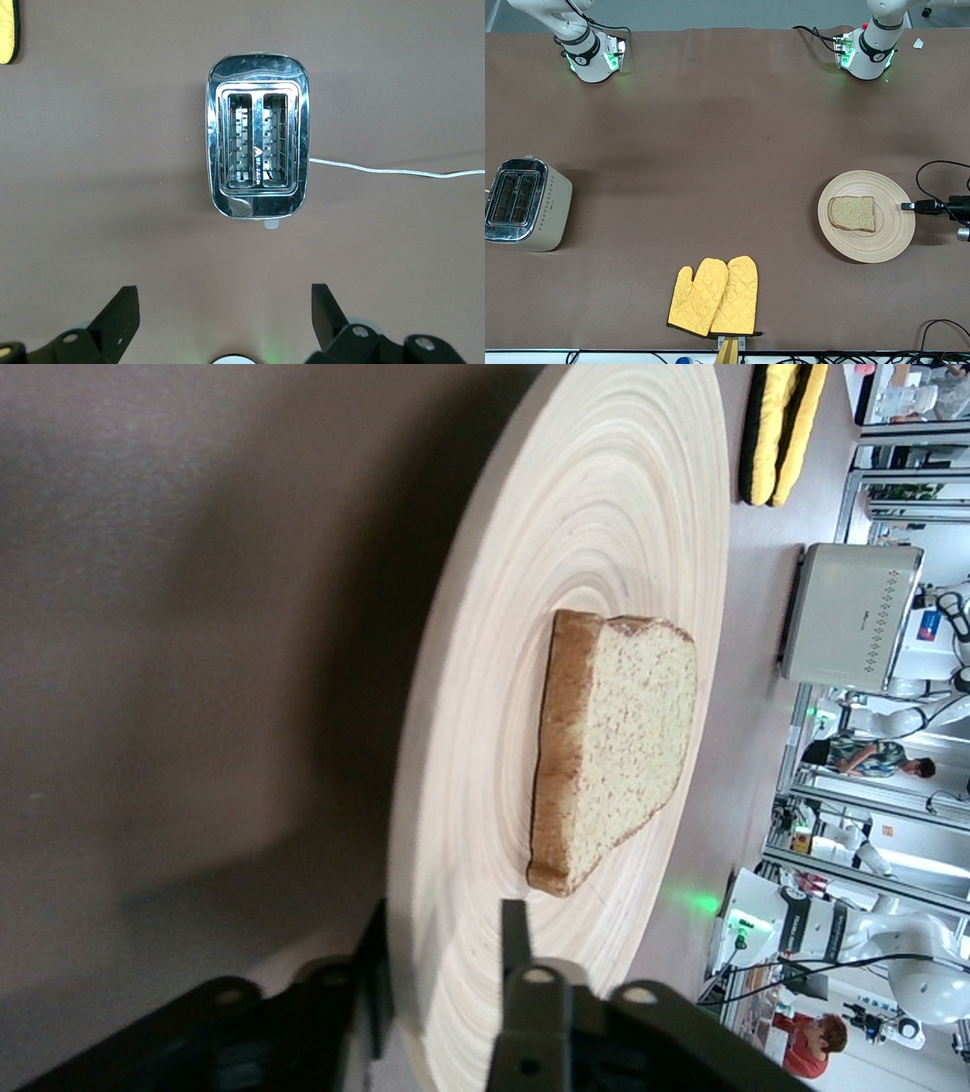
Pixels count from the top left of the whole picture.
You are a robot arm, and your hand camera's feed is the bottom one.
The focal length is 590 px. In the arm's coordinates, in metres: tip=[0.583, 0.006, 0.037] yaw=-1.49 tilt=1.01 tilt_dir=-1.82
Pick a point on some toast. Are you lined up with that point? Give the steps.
Toast: at (622, 744)
Going straight down, the gripper lands at: (444, 952)
Offset right in the picture ≈ 0.141 m
Offset up in the picture ≈ 0.015 m
Picture right, in the arm's axes = (cos(yaw), sin(yaw)) = (cos(-1.49), sin(-1.49)) = (0.081, -0.997)
Picture up, in the arm's axes = (-sin(yaw), cos(yaw)) = (0.997, 0.081)
Move = offset right × picture right + offset up × picture up = 0.141 × (0.081, -0.997) + 0.015 × (0.997, 0.081) = (0.026, -0.139) m
Goal = tip + move = (0.583, 0.006) + (0.026, -0.139) = (0.609, -0.133) m
Length of the move = √(0.026² + (-0.139)²) = 0.141 m
Lined up (within 0.02 m)? 0.141 ≥ 0.02, so no
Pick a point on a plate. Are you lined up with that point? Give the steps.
Plate: at (606, 516)
Going straight down, the gripper lands at: (444, 952)
Offset right in the picture ≈ 0.125 m
Offset up in the picture ≈ 0.114 m
Picture right, in the arm's axes = (cos(yaw), sin(yaw)) = (cos(-1.49), sin(-1.49)) = (0.081, -0.997)
Picture up, in the arm's axes = (-sin(yaw), cos(yaw)) = (0.997, 0.081)
Move = offset right × picture right + offset up × picture up = 0.125 × (0.081, -0.997) + 0.114 × (0.997, 0.081) = (0.124, -0.115) m
Goal = tip + move = (0.583, 0.006) + (0.124, -0.115) = (0.707, -0.109) m
Length of the move = √(0.124² + (-0.115)²) = 0.169 m
Lined up (within 0.02 m)? 0.169 ≥ 0.02, so no
